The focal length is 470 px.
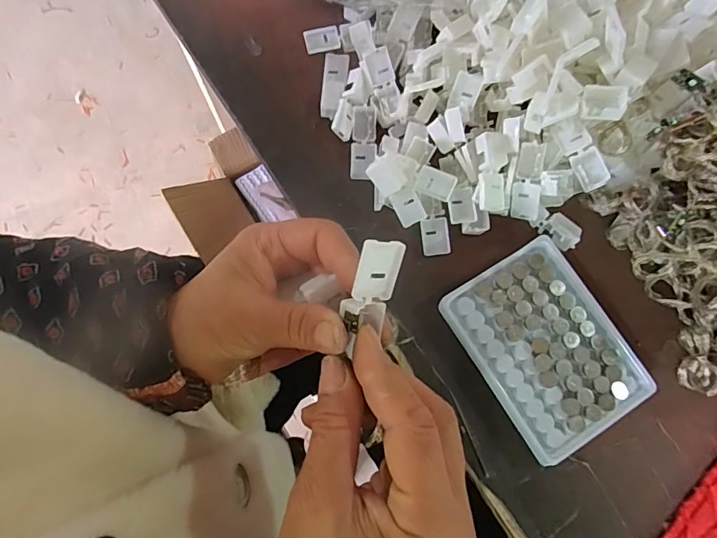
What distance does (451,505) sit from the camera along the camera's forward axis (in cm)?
17.1

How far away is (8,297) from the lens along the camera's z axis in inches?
10.50

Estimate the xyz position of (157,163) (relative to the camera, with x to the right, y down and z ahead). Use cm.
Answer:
(-48.9, -25.6, 114.5)

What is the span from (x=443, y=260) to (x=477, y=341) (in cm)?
6.5

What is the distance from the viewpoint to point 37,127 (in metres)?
1.13

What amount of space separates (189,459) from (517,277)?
238mm

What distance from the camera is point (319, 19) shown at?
1.259ft

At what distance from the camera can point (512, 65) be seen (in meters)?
0.33

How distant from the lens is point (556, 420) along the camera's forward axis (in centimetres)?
31.7

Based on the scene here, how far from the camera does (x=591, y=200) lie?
1.185 ft

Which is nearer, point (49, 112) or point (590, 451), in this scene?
point (590, 451)

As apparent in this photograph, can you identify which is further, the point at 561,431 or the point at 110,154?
the point at 110,154

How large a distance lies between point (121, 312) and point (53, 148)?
112.7 cm

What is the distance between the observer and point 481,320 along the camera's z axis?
0.33 meters

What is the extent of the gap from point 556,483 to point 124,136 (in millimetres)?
1185

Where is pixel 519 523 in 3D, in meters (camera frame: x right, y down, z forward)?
(0.108, 0.171, 0.315)

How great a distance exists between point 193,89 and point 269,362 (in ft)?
3.61

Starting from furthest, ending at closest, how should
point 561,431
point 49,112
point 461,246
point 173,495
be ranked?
point 49,112, point 461,246, point 561,431, point 173,495

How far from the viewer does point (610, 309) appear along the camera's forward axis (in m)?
0.35

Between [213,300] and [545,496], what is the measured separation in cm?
25.6

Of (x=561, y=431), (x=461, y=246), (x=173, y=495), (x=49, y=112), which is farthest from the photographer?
(x=49, y=112)

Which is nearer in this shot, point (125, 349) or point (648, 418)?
point (125, 349)

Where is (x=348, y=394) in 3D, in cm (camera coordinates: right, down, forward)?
(-0.4, 5.3, 19.8)
